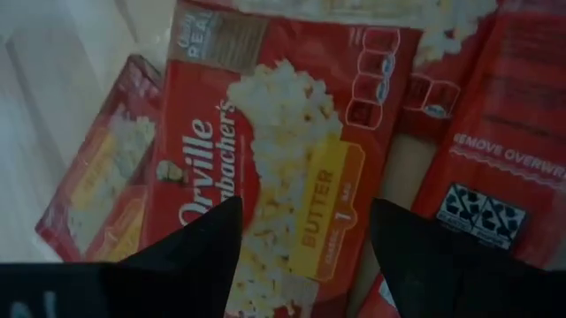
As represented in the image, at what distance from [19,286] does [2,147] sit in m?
0.361

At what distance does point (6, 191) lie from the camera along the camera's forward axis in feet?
0.921

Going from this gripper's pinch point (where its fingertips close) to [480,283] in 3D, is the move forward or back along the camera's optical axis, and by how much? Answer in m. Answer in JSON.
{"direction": "back", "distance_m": 0.054}

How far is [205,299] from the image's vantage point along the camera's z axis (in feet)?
0.223

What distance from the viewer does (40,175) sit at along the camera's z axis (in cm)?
25.8

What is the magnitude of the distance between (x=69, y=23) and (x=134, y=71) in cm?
12.0

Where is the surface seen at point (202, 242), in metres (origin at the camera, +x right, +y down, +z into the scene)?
(-0.020, 0.019, 0.069)

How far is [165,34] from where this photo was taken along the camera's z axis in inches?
7.73

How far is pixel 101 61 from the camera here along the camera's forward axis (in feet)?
0.741

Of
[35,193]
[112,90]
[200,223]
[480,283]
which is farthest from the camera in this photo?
[35,193]

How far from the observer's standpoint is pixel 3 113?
289mm

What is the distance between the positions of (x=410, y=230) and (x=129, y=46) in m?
0.228

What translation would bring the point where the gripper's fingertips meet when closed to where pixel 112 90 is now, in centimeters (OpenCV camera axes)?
(-13.4, -7.0, 9.4)

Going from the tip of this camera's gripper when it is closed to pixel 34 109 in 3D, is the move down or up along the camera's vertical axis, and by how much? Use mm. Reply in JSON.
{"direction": "up", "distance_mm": 68}

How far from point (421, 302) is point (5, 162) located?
37.9cm

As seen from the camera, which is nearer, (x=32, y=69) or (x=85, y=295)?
(x=85, y=295)

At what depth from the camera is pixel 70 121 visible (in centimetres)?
24.1

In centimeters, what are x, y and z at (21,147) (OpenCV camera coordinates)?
(-25.3, -1.3, 27.2)

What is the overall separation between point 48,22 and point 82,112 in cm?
10.4

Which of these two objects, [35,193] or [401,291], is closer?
[401,291]

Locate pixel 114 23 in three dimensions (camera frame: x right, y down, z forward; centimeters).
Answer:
(-13.3, -10.8, 22.0)

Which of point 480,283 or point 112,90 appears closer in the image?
point 480,283

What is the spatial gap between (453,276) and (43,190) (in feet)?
1.044

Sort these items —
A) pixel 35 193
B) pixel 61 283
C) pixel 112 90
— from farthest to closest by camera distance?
pixel 35 193
pixel 112 90
pixel 61 283

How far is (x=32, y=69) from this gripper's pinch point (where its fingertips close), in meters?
0.315

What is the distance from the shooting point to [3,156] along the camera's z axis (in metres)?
0.286

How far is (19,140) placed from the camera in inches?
10.79
